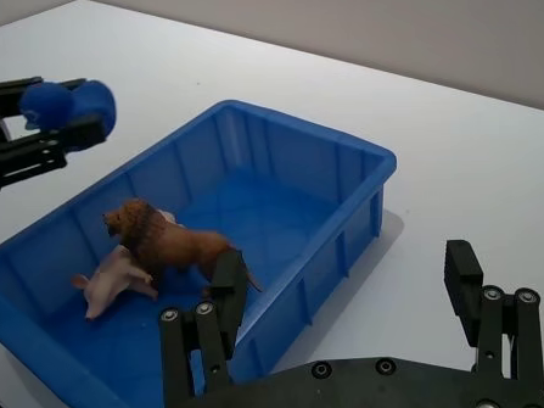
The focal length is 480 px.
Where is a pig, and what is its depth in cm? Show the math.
Position in the image: (118, 273)
Opposite edges: (84, 293), (142, 270)
Size in pixels = sqrt((142 - 84)**2 + (293 - 270)**2) = 62 px
Actual size ~ 4.0 cm
Distance = focal length * actual size / size in pixels = 480 * 4.0 / 62 = 31.0 cm
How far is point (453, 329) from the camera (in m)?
0.318
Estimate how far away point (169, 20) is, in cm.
77.9
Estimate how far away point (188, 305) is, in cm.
33.9
